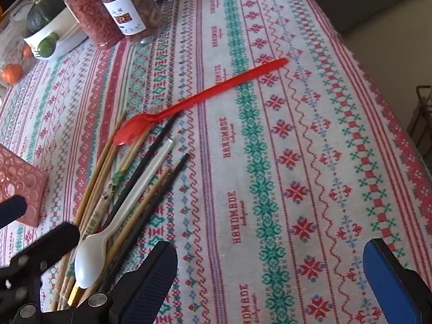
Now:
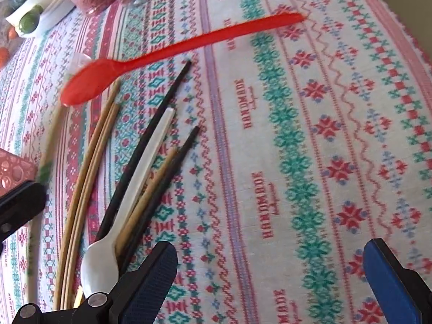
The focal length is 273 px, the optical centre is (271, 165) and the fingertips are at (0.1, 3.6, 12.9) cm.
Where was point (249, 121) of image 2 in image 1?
[229, 152]
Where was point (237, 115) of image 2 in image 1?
[219, 146]
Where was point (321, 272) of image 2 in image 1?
[277, 272]
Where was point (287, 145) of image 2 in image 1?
[257, 171]
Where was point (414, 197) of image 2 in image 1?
[356, 215]
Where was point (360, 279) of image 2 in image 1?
[309, 279]
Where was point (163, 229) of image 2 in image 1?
[155, 234]
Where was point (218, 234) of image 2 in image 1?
[198, 239]
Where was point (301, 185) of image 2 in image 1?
[265, 203]
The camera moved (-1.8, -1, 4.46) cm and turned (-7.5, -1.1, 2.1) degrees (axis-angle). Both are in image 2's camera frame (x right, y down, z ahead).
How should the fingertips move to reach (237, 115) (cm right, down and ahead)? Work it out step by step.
Same point in image 1: (219, 146)
Lens distortion: small
With the camera's turn undone = (219, 146) rotated by (7.5, 1.1, -2.1) degrees = (222, 112)
Shift in x = 222 - 237 = -15 px
Pixels from centre = 222 - 271 = -49 px
Depth = (focal length * move right - pixels from centre * move ahead) / shift = (273 * (-1.8) - (-49) * 4.46) / (-15) = (-491.4 - (-218.54)) / (-15) = -272.86 / (-15) = 18.2 cm
Right of the camera ≈ -2.4 cm
Down from the camera ≈ -3.4 cm
From the fingertips = (right, down, depth) - fingertips = (-2.4, -3.4, 18.2) - (0.1, 3.6, 12.9) = (-2.5, -7.0, 5.3) cm
Between the fingers? no
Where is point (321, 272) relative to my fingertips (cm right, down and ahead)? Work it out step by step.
Same point in image 1: (277, 272)
Lens distortion: small
With the camera's turn undone = (277, 272) rotated by (7.5, 1.1, -2.1) degrees = (285, 232)
Shift in y = 232 - 272 = -40 px
Pixels from centre = 232 - 165 = 67 px
Depth = (focal length * move down - pixels from centre * move ahead) / shift = (273 * (-1) - 67 * 4.46) / (-40) = (-273 - 298.82) / (-40) = -571.82 / (-40) = 14.3 cm
Right of the camera ≈ 2.8 cm
Down from the camera ≈ 6.1 cm
From the fingertips = (right, down, depth) - fingertips = (2.8, 6.1, 14.3) - (0.1, 3.6, 12.9) = (2.7, 2.5, 1.4) cm
Between the fingers? no
